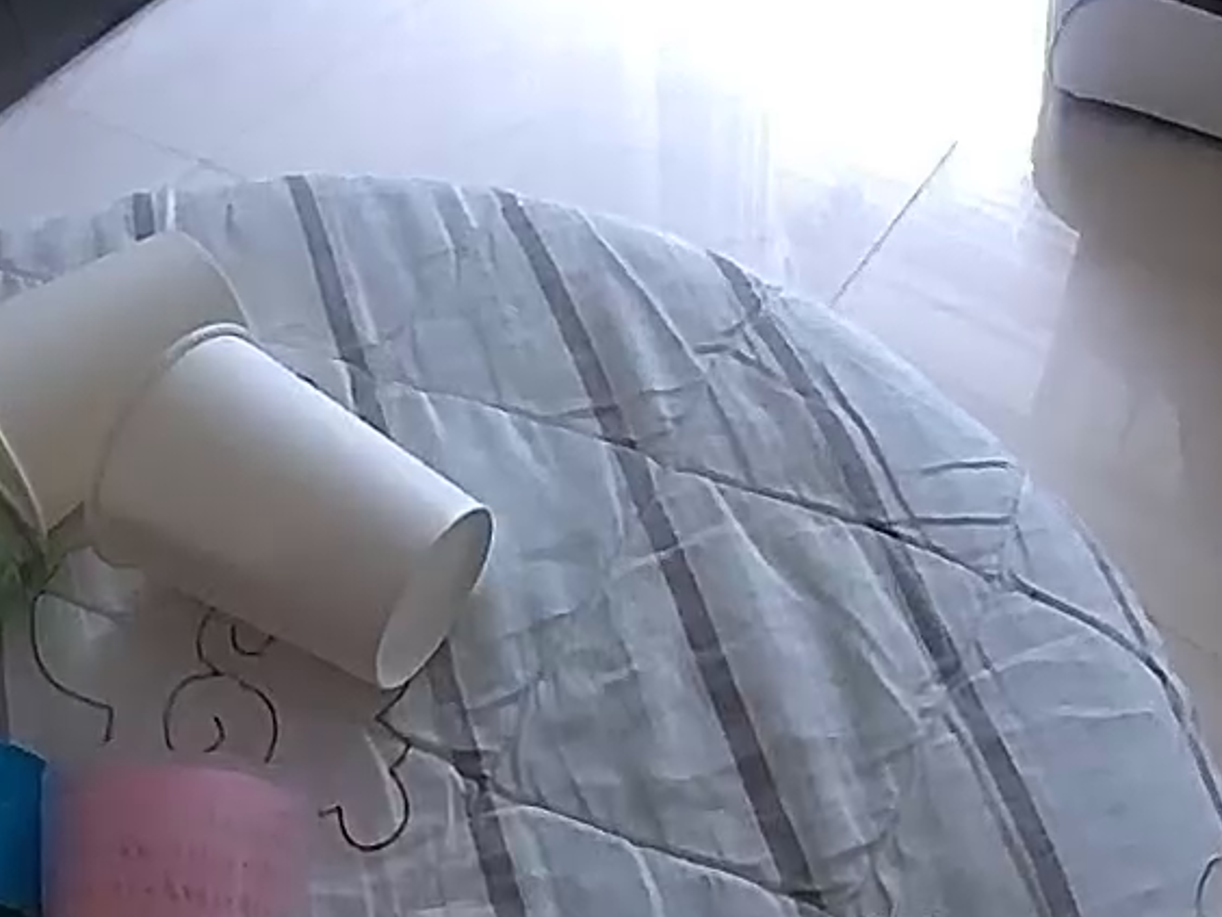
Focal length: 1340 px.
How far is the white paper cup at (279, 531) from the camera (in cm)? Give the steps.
Real size ≈ 6.0 cm
Edges: (223, 610), (361, 418)
Size in the image = sqrt((361 - 223)^2 + (610 - 418)^2) = 236 px
Depth = focal length * real size / size in the image = 1340 * 6.0 / 236 = 34.1 cm
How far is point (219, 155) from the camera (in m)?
1.66
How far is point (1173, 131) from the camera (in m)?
1.48
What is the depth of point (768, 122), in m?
1.57
